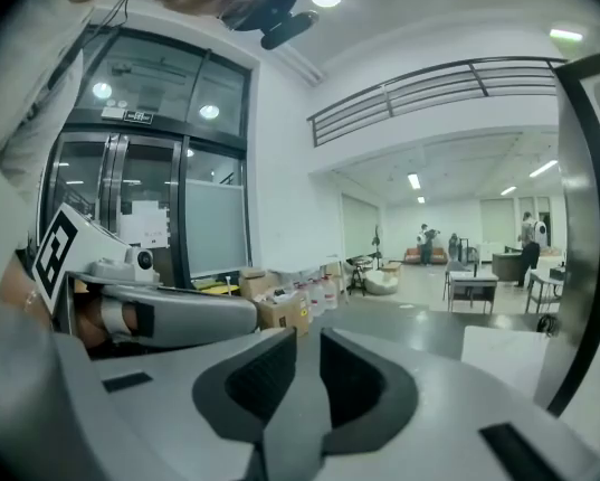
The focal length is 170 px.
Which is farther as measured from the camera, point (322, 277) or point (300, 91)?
point (300, 91)

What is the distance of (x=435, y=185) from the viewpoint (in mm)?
4018

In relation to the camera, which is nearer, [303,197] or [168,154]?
[168,154]

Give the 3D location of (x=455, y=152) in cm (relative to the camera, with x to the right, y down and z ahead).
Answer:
(280.4, -164.3, 213.4)

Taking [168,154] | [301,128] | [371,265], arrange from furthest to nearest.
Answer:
[371,265], [301,128], [168,154]

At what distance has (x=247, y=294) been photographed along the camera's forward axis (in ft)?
6.10

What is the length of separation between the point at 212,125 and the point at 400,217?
6.90 m

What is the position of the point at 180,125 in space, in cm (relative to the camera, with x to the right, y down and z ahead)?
(-156.4, -147.5, 168.7)

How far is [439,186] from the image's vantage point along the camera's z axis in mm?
4009

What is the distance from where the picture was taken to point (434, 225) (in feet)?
17.55

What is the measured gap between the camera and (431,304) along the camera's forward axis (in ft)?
8.14

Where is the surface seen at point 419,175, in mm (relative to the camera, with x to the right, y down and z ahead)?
(2790, -1569, 3253)

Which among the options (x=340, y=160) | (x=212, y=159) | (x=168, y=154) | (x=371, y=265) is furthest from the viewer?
(x=371, y=265)

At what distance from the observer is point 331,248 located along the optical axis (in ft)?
11.90

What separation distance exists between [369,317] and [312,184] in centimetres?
257.1

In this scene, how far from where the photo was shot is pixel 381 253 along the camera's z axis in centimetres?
630.4

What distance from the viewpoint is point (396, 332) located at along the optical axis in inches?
61.84

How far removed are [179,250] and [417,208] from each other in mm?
7441

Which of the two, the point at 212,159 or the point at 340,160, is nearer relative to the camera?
the point at 212,159

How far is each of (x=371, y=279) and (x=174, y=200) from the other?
4.01 m

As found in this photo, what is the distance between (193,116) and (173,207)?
1347 millimetres

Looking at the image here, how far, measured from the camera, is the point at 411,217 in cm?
592.3

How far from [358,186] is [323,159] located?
2342mm
